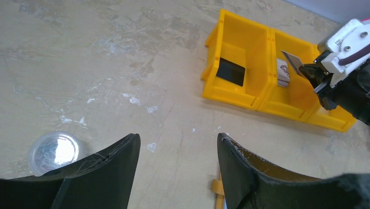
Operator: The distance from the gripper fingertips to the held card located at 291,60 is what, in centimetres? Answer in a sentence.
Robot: From the end effector fingertips to the held card located at 291,60 it is 33.7 centimetres.
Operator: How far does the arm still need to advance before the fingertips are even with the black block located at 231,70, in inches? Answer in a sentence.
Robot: Counting only the direction the gripper points, the black block located at 231,70 is ahead of the jaw tips by 10.5 inches.
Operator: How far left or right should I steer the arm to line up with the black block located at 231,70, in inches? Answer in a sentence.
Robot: In the left-right direction, the black block located at 231,70 is displaced from the claw by 4.2 inches right.
